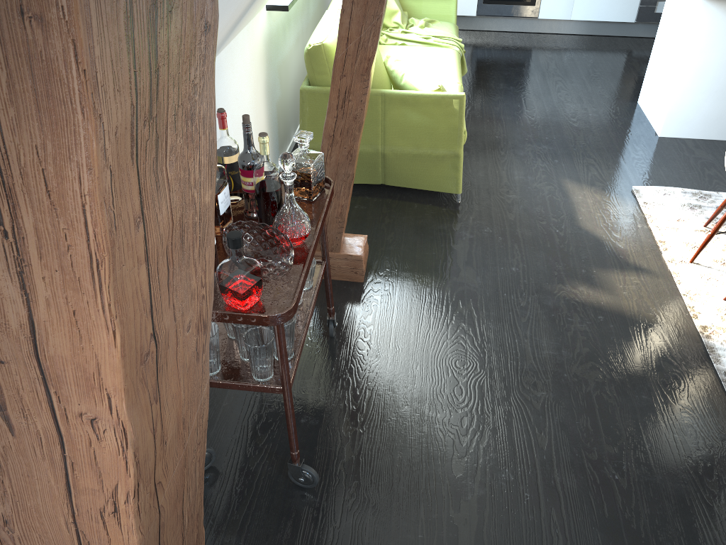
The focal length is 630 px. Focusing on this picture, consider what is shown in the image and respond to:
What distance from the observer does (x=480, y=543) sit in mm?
1874

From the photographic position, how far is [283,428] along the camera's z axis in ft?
7.26

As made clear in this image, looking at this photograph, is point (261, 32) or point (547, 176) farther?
point (547, 176)

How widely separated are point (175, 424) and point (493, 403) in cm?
203

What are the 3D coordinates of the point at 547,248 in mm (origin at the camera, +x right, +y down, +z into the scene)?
(919, -118, 3130)

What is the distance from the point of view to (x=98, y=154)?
23 centimetres

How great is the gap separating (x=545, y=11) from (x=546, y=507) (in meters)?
5.24

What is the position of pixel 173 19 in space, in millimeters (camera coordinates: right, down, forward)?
(-85, -114, 282)

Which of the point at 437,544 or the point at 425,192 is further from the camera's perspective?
the point at 425,192

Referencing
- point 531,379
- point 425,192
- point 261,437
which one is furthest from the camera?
point 425,192

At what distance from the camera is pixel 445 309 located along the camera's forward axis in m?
2.74

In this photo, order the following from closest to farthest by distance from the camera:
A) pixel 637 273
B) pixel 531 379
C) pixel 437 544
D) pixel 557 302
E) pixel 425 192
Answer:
pixel 437 544, pixel 531 379, pixel 557 302, pixel 637 273, pixel 425 192

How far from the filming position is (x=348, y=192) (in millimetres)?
2638

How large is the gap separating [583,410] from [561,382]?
15 centimetres

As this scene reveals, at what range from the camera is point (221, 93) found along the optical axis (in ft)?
8.58

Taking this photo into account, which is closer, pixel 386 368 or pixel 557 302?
pixel 386 368

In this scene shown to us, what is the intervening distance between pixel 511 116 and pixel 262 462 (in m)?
3.26

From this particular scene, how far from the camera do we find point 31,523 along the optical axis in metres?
0.39

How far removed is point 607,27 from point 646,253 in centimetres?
380

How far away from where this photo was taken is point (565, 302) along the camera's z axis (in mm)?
2790

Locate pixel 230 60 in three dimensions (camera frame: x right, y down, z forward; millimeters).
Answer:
(-569, -906, 2690)

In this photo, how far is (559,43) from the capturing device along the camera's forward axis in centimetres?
586

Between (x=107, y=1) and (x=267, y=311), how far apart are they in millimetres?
1432
